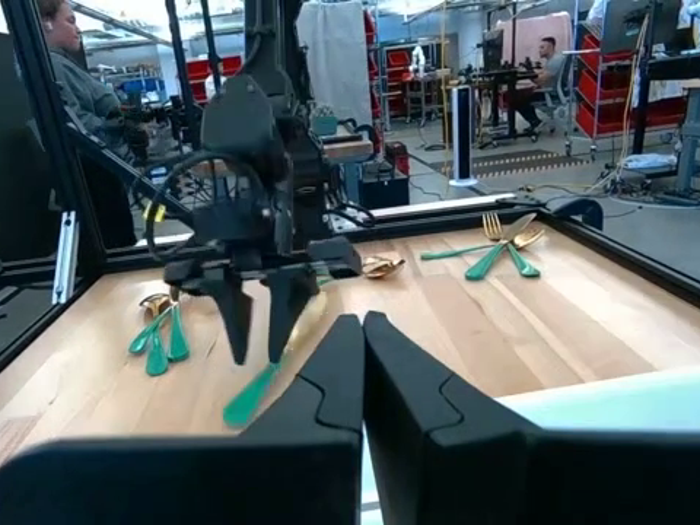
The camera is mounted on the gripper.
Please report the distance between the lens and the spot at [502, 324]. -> 0.477 m.
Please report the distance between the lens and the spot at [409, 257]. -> 0.667 m.
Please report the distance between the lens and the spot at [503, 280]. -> 0.573 m.
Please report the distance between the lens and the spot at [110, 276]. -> 0.718 m.
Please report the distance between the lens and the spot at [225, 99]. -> 0.375 m.
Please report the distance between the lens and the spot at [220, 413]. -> 0.380 m.
